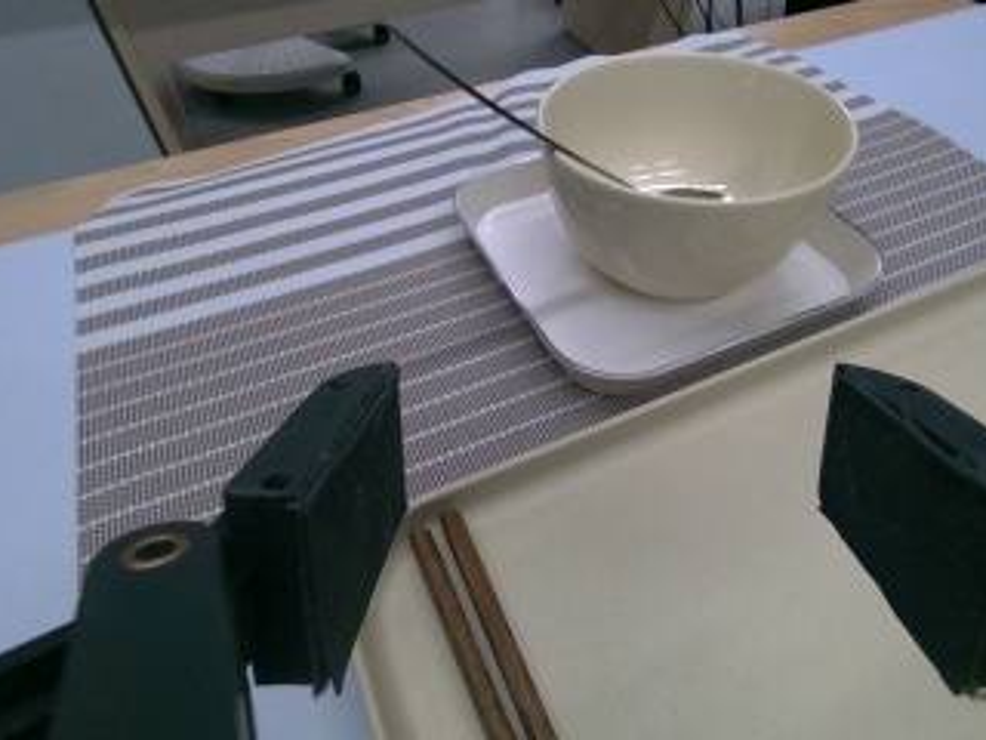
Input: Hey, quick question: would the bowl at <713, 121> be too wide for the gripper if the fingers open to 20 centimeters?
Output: nope
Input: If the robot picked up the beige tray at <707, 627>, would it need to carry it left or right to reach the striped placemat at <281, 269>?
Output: left
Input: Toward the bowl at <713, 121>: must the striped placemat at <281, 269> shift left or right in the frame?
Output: right
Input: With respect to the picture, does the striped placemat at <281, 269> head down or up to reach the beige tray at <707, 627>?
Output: down
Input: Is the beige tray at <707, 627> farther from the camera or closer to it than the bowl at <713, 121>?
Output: closer
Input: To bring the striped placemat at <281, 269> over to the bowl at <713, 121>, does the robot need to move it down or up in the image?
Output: up
